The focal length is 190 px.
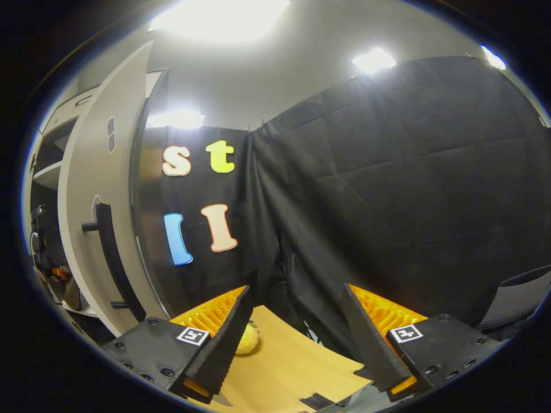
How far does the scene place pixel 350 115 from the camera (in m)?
0.69

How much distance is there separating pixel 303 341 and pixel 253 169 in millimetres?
1168

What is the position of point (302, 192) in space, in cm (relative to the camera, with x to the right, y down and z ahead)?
(13.3, -7.6, 90.1)

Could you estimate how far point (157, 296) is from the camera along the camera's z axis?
27.3 centimetres

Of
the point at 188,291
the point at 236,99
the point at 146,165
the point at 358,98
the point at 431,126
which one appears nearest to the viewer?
the point at 146,165

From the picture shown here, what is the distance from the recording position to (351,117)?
2.251 ft

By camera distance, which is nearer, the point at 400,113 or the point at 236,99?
the point at 400,113

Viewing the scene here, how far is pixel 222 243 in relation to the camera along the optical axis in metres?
1.01

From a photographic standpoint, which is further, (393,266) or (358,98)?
(358,98)

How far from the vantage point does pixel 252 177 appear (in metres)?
1.24

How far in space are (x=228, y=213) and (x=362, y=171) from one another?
0.79 meters

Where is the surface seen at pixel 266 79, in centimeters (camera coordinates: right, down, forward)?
(-14.1, -154.1, 153.8)

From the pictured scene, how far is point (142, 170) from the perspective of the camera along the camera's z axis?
0.31m

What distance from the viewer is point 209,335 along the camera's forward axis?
0.218ft

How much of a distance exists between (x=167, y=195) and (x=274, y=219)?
2.106 feet

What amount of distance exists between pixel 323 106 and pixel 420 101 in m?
0.50

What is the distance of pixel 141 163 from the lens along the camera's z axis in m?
0.30
